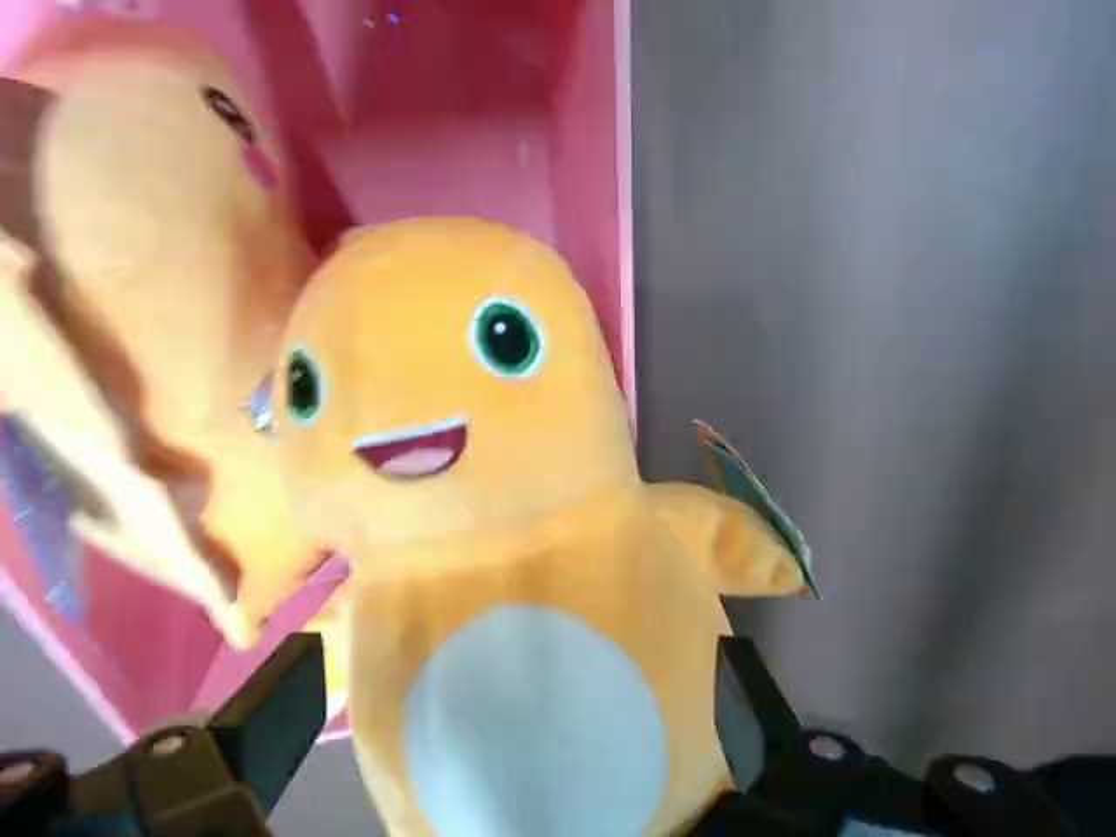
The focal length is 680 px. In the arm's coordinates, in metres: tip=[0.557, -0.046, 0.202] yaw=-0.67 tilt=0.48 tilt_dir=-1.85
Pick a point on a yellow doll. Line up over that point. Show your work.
Yellow doll: pixel (536, 619)
Spot straight below the gripper: (502, 521)
Gap right in the picture: about 0.006 m
Gap up in the picture: about -0.027 m
Picture right, in the arm's axes = (cos(yaw), sin(yaw)) = (cos(-0.67), sin(-0.67)) = (0.784, -0.621)
Picture up, in the arm's axes = (-sin(yaw), cos(yaw)) = (0.621, 0.784)
Move = gap right * picture right + gap up * picture up = 0.006 * (0.784, -0.621) + (-0.027) * (0.621, 0.784) = (-0.012, -0.025) m
Goal = tip + move = (0.557, -0.046) + (-0.012, -0.025) = (0.545, -0.071) m
Distance to move = sqrt((-0.012)^2 + (-0.025)^2) = 0.028 m
Lined up already (within 0.02 m)? 0.028 >= 0.02, so no
